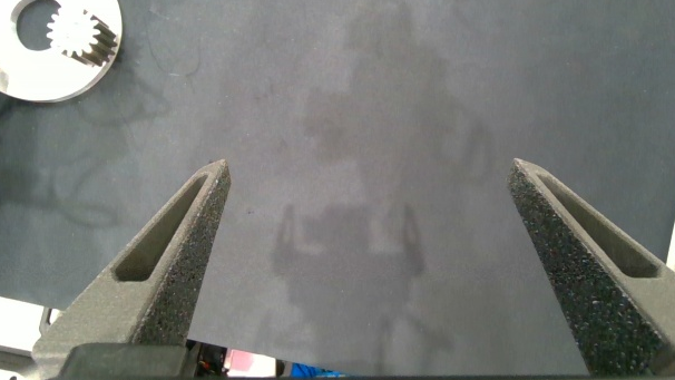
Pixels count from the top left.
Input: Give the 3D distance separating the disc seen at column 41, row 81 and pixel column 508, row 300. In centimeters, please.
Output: roughly 46.0 centimeters
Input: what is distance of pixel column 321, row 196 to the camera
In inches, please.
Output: roughly 12.8 inches
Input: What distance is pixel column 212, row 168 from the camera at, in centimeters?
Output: roughly 11.6 centimeters
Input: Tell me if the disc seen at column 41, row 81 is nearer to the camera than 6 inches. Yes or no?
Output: no
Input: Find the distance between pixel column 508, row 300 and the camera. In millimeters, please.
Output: roughly 325 millimeters
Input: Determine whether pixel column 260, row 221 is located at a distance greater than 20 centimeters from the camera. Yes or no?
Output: yes
